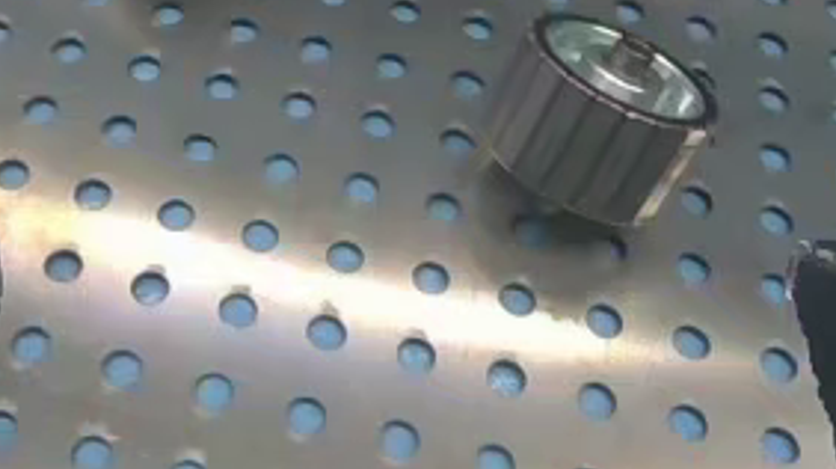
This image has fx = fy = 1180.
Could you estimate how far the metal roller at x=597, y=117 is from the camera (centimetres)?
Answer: 20.0
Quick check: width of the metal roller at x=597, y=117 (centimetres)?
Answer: 3.6
